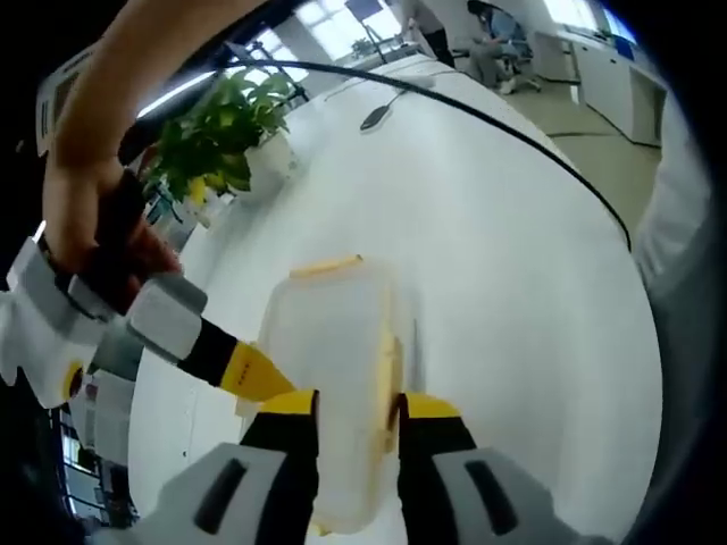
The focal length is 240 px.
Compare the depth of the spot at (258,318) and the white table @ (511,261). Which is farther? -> The spot at (258,318)
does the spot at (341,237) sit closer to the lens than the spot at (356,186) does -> Yes
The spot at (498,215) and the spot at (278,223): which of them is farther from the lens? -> The spot at (278,223)
